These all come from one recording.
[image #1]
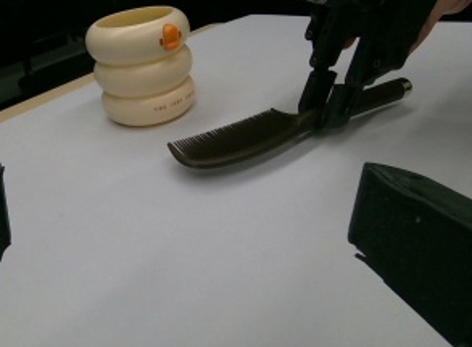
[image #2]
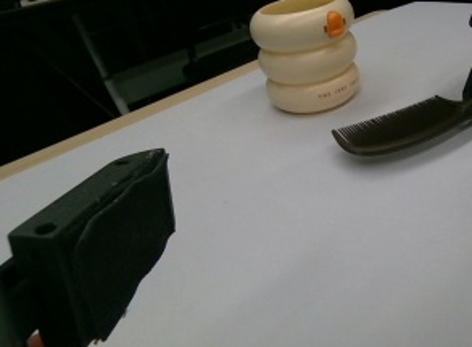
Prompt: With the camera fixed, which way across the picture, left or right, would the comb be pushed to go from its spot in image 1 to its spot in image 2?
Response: Right.

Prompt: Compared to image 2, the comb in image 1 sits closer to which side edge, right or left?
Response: Left.

